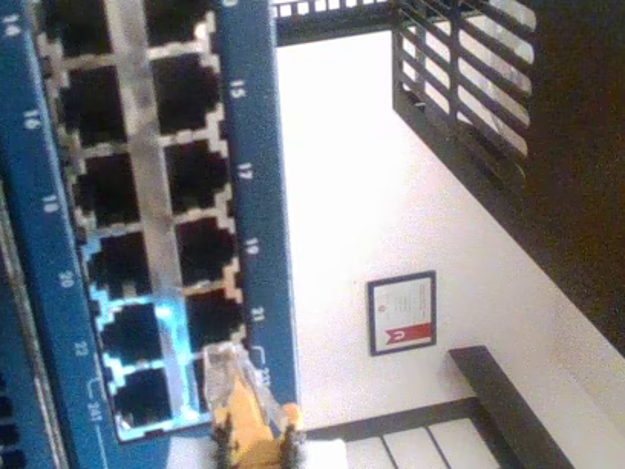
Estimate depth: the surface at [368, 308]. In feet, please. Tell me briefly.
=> It's about 14 ft away.
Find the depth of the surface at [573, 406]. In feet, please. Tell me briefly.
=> 14 ft from the camera.
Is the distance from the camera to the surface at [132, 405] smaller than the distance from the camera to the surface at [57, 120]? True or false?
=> False.
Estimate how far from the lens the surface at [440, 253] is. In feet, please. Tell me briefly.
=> About 14 ft from the camera.
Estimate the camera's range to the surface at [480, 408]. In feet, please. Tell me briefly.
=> About 15 ft from the camera.
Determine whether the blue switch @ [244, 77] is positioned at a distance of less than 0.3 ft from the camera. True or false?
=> False.
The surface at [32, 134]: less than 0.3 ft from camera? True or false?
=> False.
